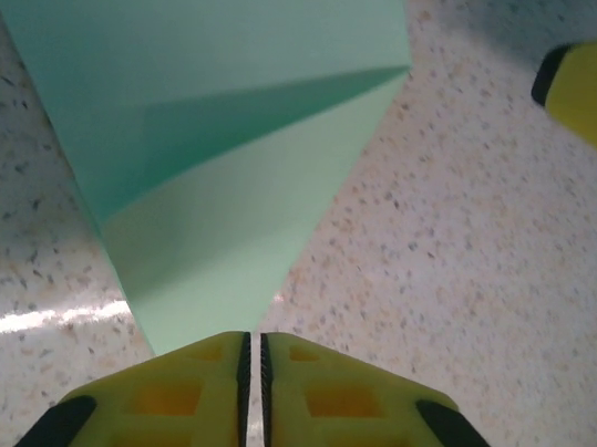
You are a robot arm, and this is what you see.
Q1. how far left-right is the paper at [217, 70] relative to the hand
A1. 11 millimeters to the left

Q2. How far to go forward till I'm level with the paper?
A2. about 53 millimeters

Q3. The paper - up or down from the gripper's centerline in the wrist image?
A3. up

